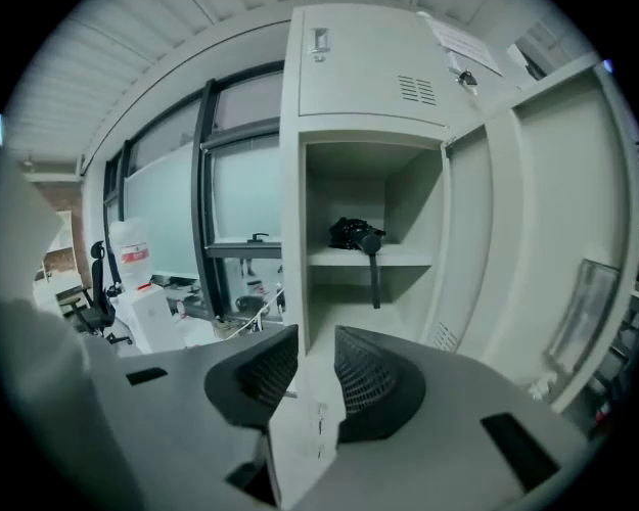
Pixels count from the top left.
Tell me: point (185,282) or point (437,250), which is nearer the camera?
=> point (437,250)
need distance point (276,225) to point (437,250)
Report lengths in centimeters. Leave out the unit.
=> 93.3
Distance of point (301,204) from the lens in centimeters? Leave out the unit.
=> 23.5
What is the direct line distance between point (213,235) and point (185,282) in centimeters? Leave out the unit.
=> 73.8
For this image, determine the depth of point (237,315). Report lengths in centimeters. Leave out the unit.
=> 125.8
How far does point (276,225) lie from the point of view of this shot in centimeters? Leave out the unit.
=> 101.0
Distance, point (339,120) to point (301,204) in centimeters? Leave out the unit.
=> 15.1
